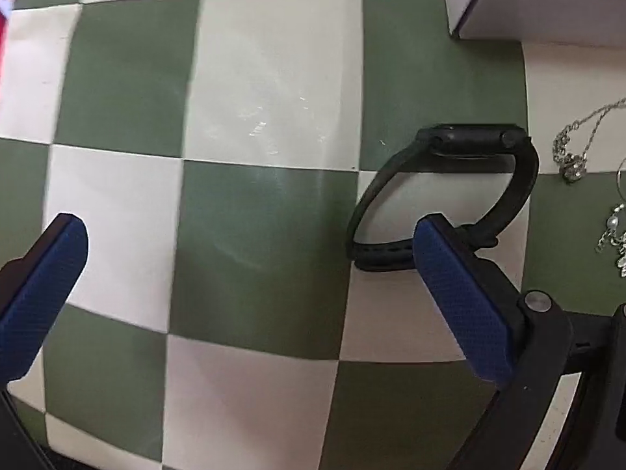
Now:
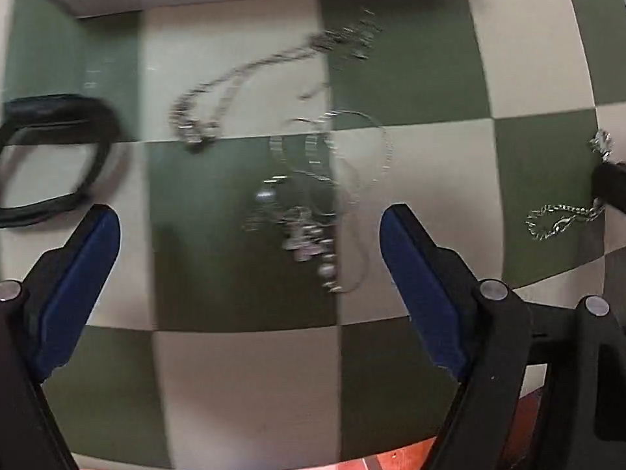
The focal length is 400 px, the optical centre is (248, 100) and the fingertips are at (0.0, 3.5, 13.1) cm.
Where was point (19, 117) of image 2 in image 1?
[453, 144]
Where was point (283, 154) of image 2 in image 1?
[622, 187]
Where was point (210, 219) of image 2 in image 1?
[575, 244]
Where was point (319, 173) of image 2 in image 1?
out of view
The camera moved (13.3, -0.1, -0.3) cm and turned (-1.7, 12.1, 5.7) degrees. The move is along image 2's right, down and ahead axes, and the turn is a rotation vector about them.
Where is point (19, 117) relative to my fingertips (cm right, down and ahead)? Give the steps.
In image 1: (453, 144)
Lens distortion: too large to triangulate
Depth by eye ≈ 13.6 cm
Right of the camera ≈ -8.9 cm
Down from the camera ≈ 0.7 cm
From the fingertips = (right, down, depth) − fingertips = (-8.9, 0.7, 13.6) − (0.0, 3.5, 13.1) = (-8.9, -2.8, 0.5) cm
Would closing now pinch that exact spot? no
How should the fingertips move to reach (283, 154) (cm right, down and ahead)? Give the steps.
In image 1: (622, 187)
Lens distortion: too large to triangulate
Depth by eye ≈ 15.7 cm
Right of the camera = (x − centre x) × depth ÷ focal length = (283 − 248) × 15.7 ÷ 400 = 1.4 cm
Down from the camera = (y − centre y) × depth ÷ focal length = (154 − 100) × 15.7 ÷ 400 = 2.1 cm
From the fingertips = (right, down, depth) − fingertips = (1.4, 2.1, 15.7) − (0.0, 3.5, 13.1) = (1.4, -1.4, 2.6) cm
Would closing now pinch that exact spot? no
